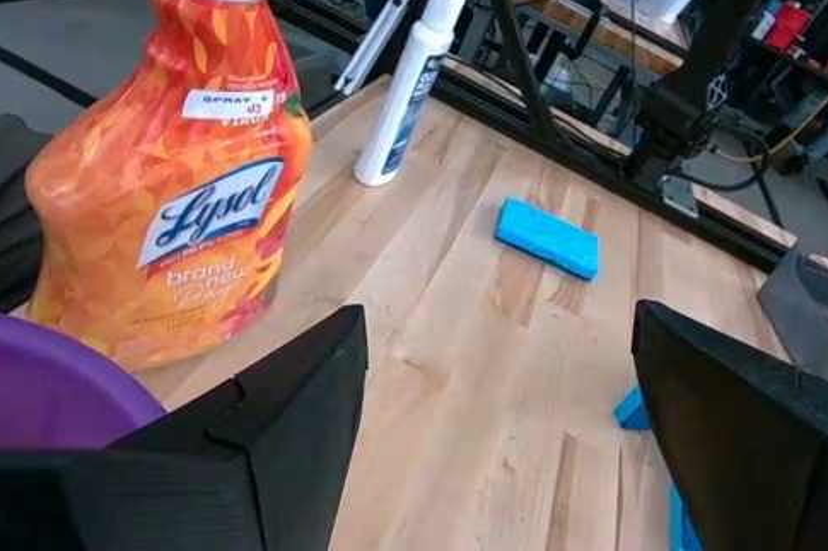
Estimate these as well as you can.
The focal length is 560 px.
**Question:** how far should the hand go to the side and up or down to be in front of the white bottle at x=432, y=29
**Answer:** 3.1cm to the left, then 5.7cm up.

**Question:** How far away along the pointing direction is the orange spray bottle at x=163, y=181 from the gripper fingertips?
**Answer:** About 12.7cm.

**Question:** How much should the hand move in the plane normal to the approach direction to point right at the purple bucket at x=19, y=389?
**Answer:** 13.4cm to the left, then 3.8cm down.

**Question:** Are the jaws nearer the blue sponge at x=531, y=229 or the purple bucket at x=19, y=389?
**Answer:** The purple bucket.

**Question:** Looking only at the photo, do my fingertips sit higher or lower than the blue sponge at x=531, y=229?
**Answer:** Lower.

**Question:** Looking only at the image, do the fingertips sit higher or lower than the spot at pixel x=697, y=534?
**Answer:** Higher.

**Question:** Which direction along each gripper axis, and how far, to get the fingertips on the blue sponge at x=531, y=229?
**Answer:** 6.0cm to the right, then 12.4cm down, then 41.3cm forward.

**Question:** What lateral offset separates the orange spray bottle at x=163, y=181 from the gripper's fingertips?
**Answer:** 13.3cm to the left.

